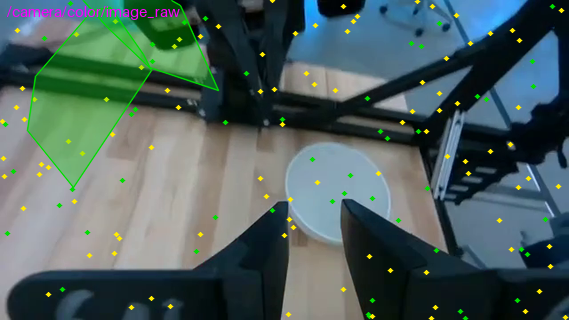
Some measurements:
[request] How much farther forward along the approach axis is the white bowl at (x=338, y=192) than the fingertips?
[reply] 12.1 in
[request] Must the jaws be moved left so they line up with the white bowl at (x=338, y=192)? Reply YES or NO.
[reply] NO
